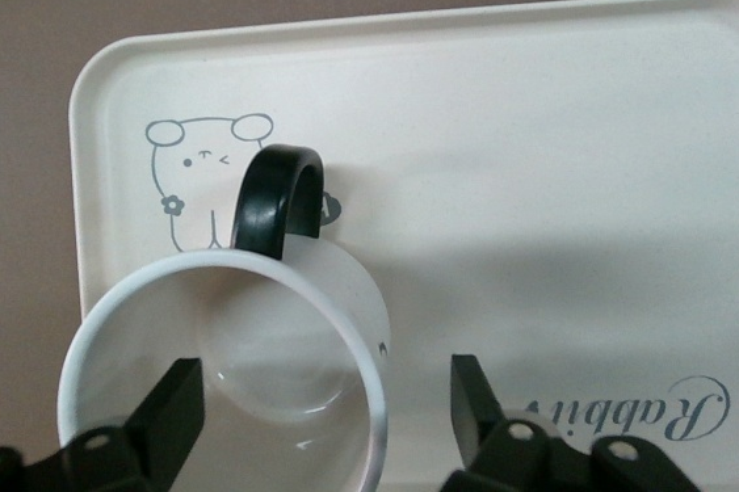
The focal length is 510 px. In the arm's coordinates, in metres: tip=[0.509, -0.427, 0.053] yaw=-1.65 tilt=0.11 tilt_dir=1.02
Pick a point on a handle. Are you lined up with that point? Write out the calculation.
Handle: at (281, 193)
Where the gripper would land: (350, 319)
Gap right in the image ≈ -0.011 m
Gap up in the image ≈ 0.059 m
Image right, in the arm's axes = (cos(yaw), sin(yaw)) = (cos(-1.65), sin(-1.65)) = (-0.079, -0.997)
Image up, in the arm's axes = (-sin(yaw), cos(yaw)) = (0.997, -0.079)
Move = gap right × image right + gap up × image up = -0.011 × (-0.079, -0.997) + 0.059 × (0.997, -0.079) = (0.060, 0.006) m
Goal = tip + move = (0.509, -0.427) + (0.060, 0.006) = (0.569, -0.421) m
Length of the move = √(0.060² + 0.006²) = 0.060 m
Lined up (within 0.02 m)? 0.060 ≥ 0.02, so no
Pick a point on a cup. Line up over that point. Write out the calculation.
Cup: at (281, 315)
Where the gripper would land: (350, 319)
Gap right in the image ≈ -0.029 m
Gap up in the image ≈ 0.003 m
Image right, in the arm's axes = (cos(yaw), sin(yaw)) = (cos(-1.65), sin(-1.65)) = (-0.079, -0.997)
Image up, in the arm's axes = (-sin(yaw), cos(yaw)) = (0.997, -0.079)
Move = gap right × image right + gap up × image up = -0.029 × (-0.079, -0.997) + 0.003 × (0.997, -0.079) = (0.005, 0.029) m
Goal = tip + move = (0.509, -0.427) + (0.005, 0.029) = (0.514, -0.398) m
Length of the move = √(0.005² + 0.029²) = 0.029 m
Lined up to begin with (within 0.02 m)? 0.029 ≥ 0.02, so no
